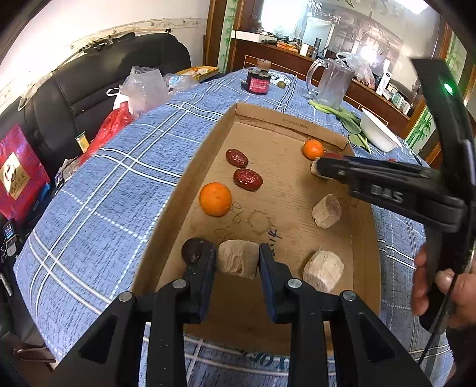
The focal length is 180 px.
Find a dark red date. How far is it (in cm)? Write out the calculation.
Pixel: (245, 178)
Opposite edges: (234, 173), (261, 185)
Size in pixels = sqrt((261 - 234)^2 + (185 - 173)^2) = 30 px
Actual size ≈ 3.2 cm
Distance = focal length * actual size / size in pixels = 180 * 3.2 / 30 = 19.2 cm
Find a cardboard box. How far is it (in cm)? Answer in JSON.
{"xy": [271, 137], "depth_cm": 27.8}
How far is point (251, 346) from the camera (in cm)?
11.4
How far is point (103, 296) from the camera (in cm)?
10.9
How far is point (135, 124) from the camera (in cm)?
24.6
